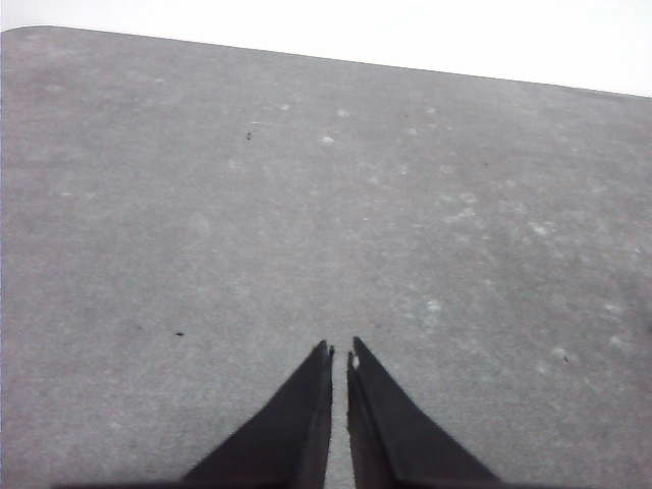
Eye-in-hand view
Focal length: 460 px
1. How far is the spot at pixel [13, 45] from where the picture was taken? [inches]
23
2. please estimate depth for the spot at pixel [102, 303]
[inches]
10
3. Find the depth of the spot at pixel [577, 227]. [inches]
16
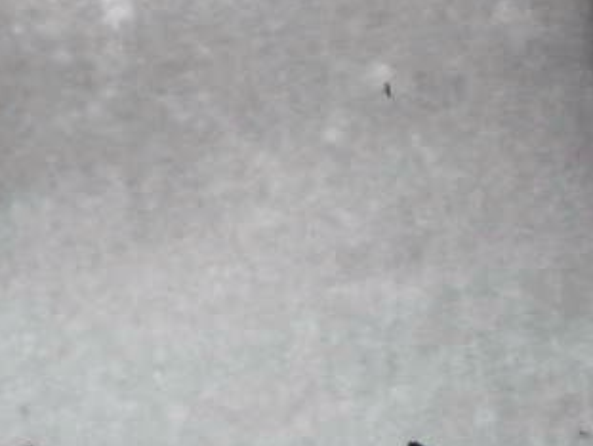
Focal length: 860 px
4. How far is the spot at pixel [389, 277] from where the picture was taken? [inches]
10
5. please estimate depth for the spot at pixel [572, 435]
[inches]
11
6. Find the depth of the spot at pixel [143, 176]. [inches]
10
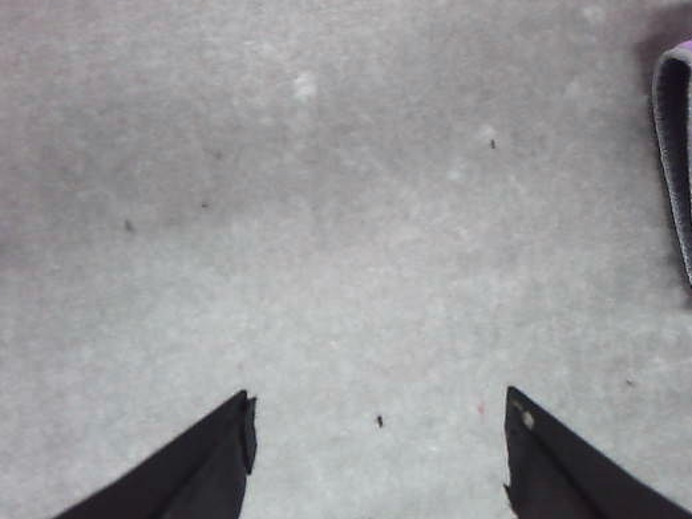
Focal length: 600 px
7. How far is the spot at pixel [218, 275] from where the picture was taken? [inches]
9
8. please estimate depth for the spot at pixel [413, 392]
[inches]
10
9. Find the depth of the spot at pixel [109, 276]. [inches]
9
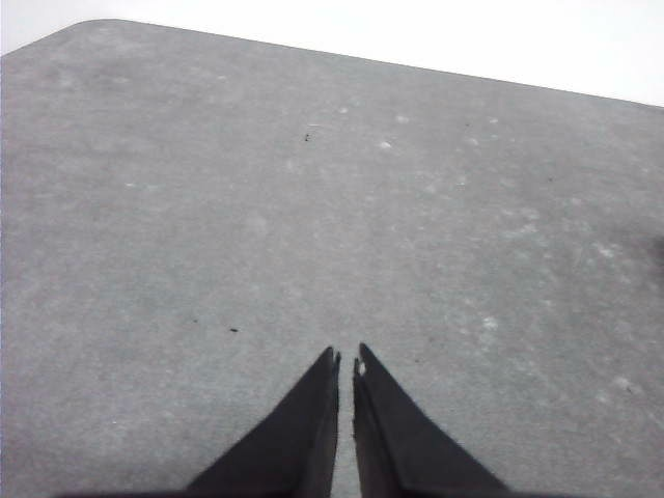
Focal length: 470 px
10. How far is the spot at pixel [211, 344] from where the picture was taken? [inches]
10
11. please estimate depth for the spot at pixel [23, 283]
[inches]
10
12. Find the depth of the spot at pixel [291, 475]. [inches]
3
